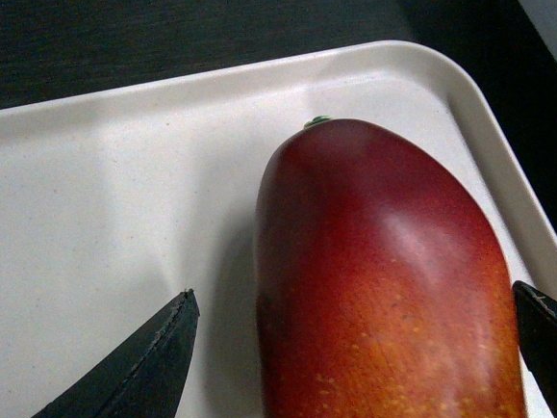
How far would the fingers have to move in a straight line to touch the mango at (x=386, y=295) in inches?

Something like 1.2 inches.

